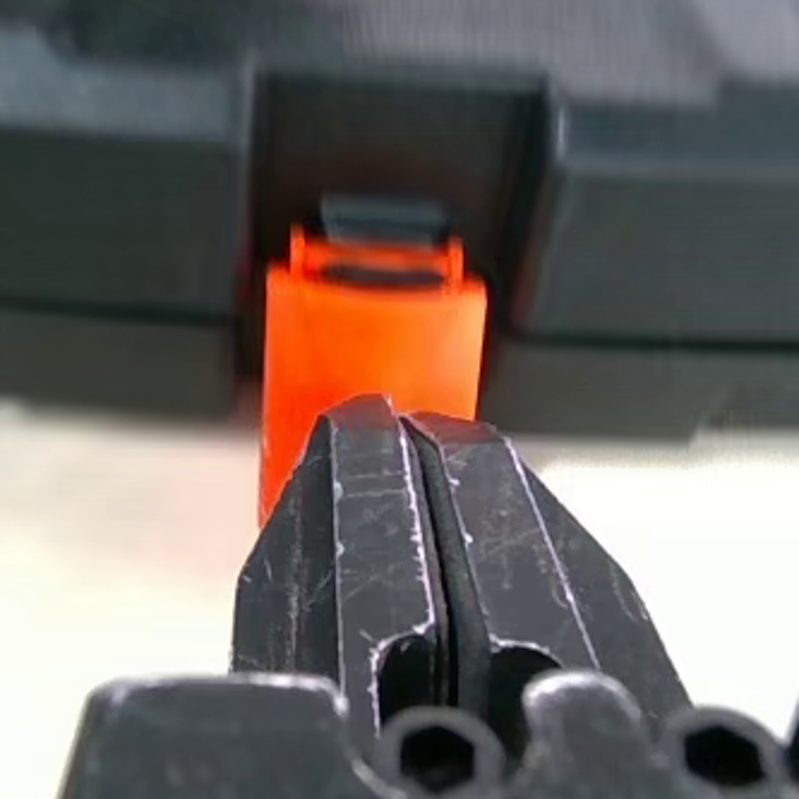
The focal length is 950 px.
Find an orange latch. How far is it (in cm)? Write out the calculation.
Position in the image: (373, 365)
Endpoints: (264, 376), (475, 382)
Size in pixels = √((475 − 264)² + (382 − 376)²) = 211 px
Real size ≈ 2.5 cm
Depth = focal length × real size / size in pixels = 950 × 2.5 / 211 = 11.3 cm
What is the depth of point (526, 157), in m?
0.121
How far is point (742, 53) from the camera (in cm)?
12.1
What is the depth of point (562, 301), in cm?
13.1
